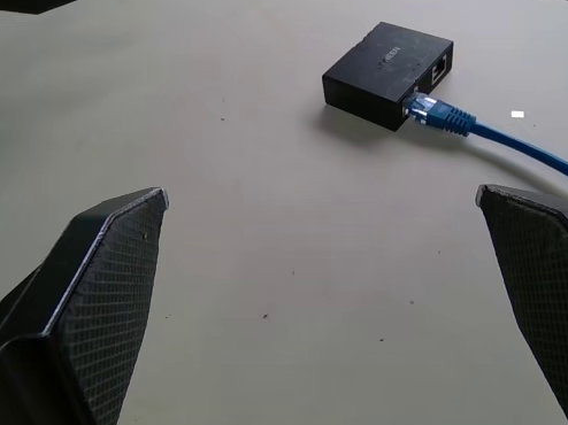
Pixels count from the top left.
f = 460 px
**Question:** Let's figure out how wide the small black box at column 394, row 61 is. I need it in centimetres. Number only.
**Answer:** 5.8

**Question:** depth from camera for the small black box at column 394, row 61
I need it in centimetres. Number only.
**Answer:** 23.3

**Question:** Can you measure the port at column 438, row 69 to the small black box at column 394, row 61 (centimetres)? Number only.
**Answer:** 2.3

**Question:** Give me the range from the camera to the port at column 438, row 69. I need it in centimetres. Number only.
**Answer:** 23.4

